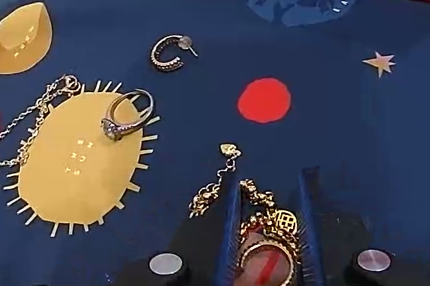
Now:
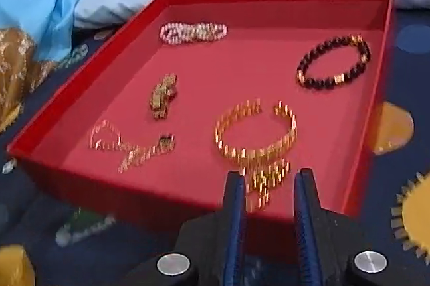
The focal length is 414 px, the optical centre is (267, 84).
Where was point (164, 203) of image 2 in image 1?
out of view
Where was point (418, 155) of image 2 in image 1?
out of view
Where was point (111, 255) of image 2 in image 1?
out of view
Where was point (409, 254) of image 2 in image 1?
out of view
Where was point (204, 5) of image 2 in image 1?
out of view
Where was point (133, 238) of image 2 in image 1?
out of view
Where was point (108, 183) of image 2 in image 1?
out of view
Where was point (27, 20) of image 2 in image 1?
out of view
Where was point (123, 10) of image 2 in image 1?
out of view
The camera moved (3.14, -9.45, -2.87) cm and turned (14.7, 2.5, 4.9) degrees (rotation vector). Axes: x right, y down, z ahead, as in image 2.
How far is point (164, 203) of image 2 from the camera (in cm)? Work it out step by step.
In image 1: out of view, so can't triangulate
Depth ≈ 20.3 cm
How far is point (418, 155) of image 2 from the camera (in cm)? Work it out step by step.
In image 1: out of view, so can't triangulate
Depth ≈ 24.9 cm
